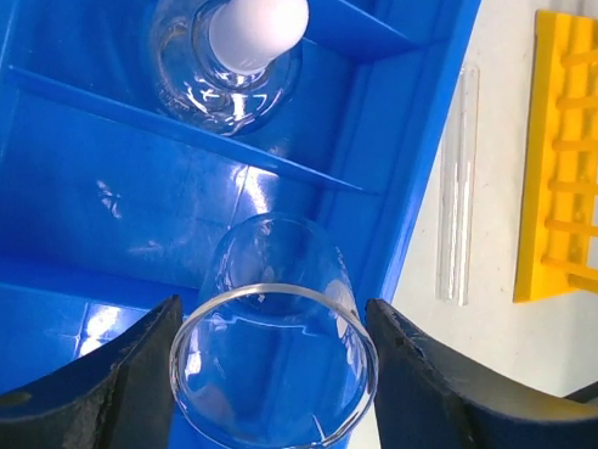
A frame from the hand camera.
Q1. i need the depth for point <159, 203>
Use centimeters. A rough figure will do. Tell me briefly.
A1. Point <159, 203> appears at a camera distance of 26 centimeters.

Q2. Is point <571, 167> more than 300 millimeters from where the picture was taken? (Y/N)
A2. Y.

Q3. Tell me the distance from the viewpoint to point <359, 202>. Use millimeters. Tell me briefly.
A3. The distance between the lens and point <359, 202> is 272 millimeters.

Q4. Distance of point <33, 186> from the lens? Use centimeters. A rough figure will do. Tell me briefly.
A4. Point <33, 186> sits 23 centimeters from the camera.

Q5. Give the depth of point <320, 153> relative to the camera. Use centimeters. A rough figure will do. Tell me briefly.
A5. Looking through the camera, point <320, 153> is about 31 centimeters away.

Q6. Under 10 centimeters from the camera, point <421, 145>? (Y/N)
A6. N.

